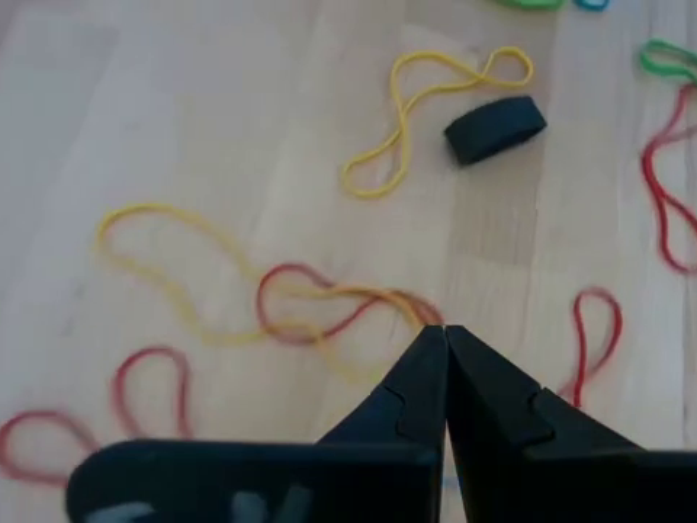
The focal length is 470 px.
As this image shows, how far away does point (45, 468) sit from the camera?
19.7cm

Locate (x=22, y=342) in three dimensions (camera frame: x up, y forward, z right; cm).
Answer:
(-3.4, 20.9, -13.7)

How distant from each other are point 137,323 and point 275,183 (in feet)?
0.297

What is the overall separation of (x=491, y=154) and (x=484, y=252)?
0.183 feet

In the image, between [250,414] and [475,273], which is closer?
[250,414]

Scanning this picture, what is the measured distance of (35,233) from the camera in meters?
0.221

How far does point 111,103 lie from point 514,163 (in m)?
0.211

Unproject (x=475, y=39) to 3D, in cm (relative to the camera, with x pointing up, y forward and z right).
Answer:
(13.2, 27.6, 7.6)

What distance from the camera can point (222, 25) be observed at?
0.853 ft

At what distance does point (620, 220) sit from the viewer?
0.836 ft

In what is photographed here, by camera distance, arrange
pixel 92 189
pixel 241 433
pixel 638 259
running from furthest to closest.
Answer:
pixel 638 259
pixel 92 189
pixel 241 433

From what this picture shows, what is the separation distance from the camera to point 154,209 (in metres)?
0.229

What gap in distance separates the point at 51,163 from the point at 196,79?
0.080 metres

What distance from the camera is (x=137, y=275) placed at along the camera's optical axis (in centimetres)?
22.1

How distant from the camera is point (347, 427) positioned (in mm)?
62

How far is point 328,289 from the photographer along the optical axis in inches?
8.94

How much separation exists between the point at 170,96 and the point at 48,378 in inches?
5.63

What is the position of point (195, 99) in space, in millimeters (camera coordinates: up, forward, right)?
(82, 247, -77)

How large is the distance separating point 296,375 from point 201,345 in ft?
0.147

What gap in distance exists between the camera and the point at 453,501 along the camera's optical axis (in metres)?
0.207

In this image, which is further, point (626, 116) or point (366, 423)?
point (626, 116)

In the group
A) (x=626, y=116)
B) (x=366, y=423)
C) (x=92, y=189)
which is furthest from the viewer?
(x=626, y=116)

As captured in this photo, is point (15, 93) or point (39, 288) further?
point (15, 93)
